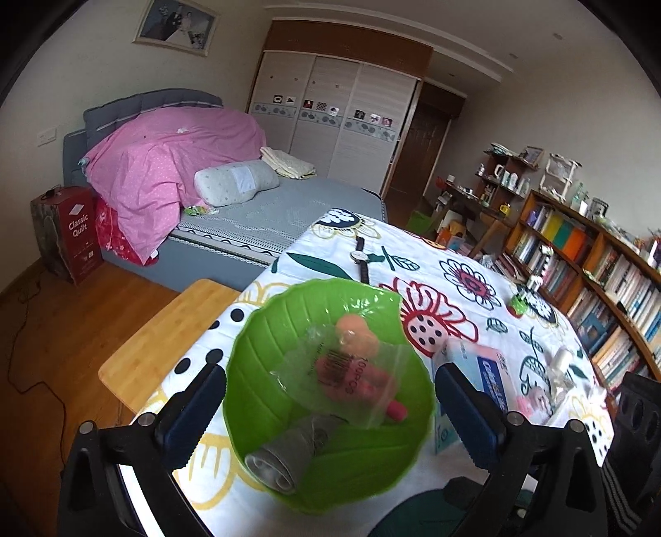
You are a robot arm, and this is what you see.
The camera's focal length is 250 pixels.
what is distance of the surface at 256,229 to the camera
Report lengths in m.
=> Approx. 1.146 m
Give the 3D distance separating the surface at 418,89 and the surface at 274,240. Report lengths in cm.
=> Approx. 328.4 cm
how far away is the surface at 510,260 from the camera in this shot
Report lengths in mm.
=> Approx. 1508 mm
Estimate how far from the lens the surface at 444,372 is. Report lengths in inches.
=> Approx. 4.0 in
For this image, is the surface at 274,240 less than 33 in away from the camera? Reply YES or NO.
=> NO
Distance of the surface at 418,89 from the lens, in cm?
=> Approx. 255.9 cm
